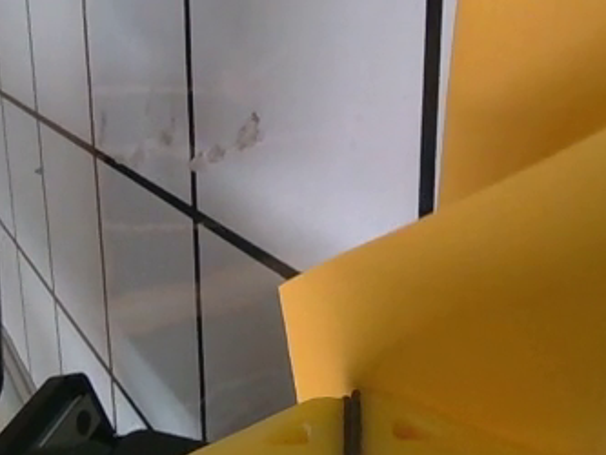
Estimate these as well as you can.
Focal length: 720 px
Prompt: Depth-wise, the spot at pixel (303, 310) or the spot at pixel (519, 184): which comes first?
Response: spot at pixel (519, 184)

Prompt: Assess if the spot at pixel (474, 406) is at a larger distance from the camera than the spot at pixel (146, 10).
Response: No.

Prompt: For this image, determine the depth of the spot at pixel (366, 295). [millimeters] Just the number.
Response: 90

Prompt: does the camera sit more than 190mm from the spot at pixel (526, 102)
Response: No.

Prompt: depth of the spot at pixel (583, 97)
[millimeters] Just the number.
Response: 86

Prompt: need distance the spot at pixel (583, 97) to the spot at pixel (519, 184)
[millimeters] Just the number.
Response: 17

